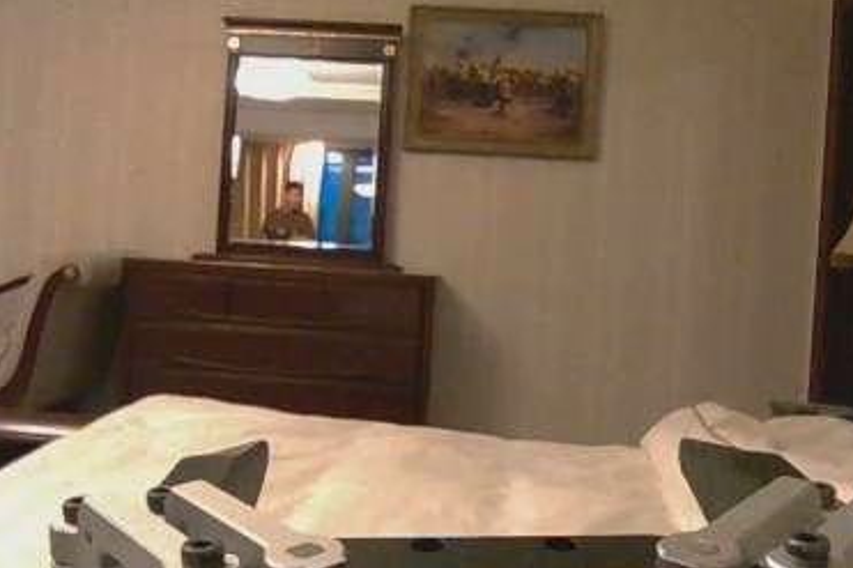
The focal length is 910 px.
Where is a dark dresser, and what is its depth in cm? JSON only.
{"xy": [323, 341], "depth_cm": 322.3}
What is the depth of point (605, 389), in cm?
364.9
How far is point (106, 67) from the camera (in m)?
3.702
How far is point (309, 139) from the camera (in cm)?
365.8
